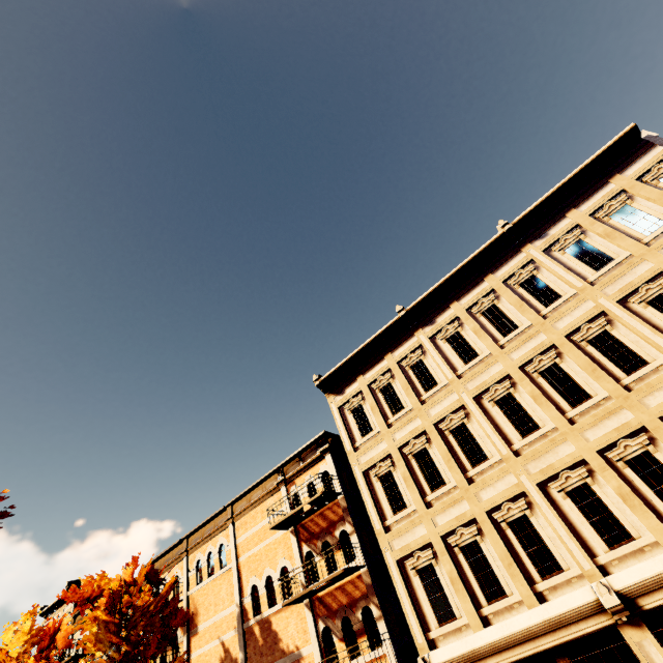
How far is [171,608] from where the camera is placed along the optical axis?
1385cm

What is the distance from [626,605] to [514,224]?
36.8 ft

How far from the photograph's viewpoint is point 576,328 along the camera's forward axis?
1024 centimetres

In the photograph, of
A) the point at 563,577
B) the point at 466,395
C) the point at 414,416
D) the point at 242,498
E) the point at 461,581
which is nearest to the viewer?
the point at 563,577

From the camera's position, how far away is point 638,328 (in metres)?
9.21

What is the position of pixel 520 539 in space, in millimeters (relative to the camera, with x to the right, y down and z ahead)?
(5186, 5698, 9094)

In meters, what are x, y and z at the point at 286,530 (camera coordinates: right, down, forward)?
(-2.05, 9.08, 15.10)

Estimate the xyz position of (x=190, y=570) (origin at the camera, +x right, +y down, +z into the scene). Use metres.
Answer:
(-7.67, 12.95, 17.98)

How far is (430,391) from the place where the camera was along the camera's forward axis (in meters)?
12.4

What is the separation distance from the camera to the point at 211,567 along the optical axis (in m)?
17.3

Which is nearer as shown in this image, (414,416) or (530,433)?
(530,433)

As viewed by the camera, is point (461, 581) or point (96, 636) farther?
point (96, 636)

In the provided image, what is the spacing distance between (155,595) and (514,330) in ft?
77.6

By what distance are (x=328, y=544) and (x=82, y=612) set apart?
922cm

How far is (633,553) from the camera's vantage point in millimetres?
7711

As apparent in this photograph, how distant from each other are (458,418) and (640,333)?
5567mm

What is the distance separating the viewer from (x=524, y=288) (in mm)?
11875

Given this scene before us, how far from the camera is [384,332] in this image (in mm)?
14195

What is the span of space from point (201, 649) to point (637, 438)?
1956cm

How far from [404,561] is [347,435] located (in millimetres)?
4735

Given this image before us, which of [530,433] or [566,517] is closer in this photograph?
[566,517]

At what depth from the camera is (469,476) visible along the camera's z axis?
10445 millimetres

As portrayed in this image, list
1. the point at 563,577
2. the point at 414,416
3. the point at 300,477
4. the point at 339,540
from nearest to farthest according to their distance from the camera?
the point at 563,577 < the point at 414,416 < the point at 339,540 < the point at 300,477
